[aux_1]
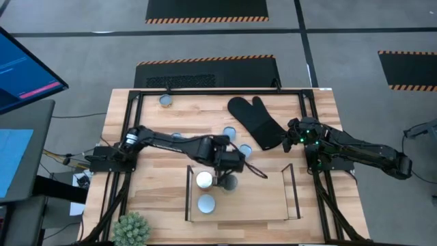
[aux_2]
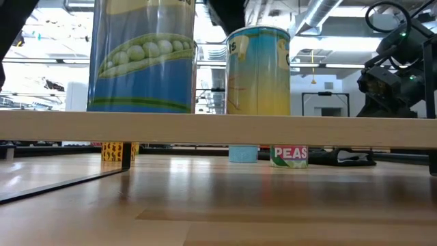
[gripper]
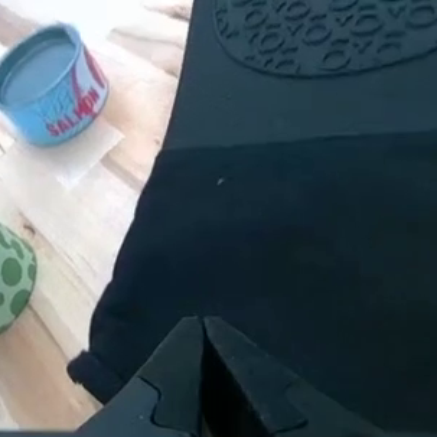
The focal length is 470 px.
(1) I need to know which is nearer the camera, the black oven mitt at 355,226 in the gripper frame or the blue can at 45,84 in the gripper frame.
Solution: black oven mitt
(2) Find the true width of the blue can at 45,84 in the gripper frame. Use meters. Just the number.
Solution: 0.060
